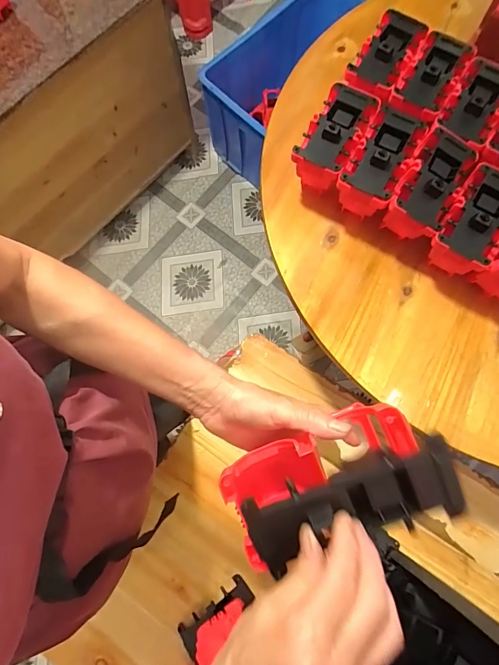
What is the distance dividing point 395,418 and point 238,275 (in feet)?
3.632

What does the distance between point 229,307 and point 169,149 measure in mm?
593

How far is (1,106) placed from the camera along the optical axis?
0.778 m

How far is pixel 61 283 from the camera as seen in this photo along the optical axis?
0.316 meters

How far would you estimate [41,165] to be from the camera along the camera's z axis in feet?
3.208

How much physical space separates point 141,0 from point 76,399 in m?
1.000

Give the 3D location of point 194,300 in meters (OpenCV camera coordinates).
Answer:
(-0.198, -0.113, 1.330)

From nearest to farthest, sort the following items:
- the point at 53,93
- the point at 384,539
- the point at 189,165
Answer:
the point at 384,539 < the point at 53,93 < the point at 189,165

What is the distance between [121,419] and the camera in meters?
0.357

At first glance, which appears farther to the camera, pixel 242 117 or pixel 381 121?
pixel 242 117

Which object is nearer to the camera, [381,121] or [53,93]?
[381,121]

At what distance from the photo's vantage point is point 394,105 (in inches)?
22.42

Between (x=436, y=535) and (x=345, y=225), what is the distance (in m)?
0.565

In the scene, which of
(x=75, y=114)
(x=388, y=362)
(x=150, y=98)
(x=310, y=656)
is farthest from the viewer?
(x=150, y=98)

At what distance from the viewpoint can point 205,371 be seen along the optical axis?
1.107 ft

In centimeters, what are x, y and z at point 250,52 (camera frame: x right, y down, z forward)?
(0.4, -96.7, 128.1)

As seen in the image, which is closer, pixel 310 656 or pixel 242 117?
pixel 310 656

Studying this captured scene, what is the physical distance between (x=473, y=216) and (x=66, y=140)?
39.51 inches

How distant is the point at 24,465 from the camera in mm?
196

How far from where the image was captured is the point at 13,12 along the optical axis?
0.804 meters

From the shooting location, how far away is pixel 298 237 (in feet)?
1.998

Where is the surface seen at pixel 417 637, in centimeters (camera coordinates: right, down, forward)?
(24.4, 44.4, 53.9)

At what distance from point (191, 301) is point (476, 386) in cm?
97.2
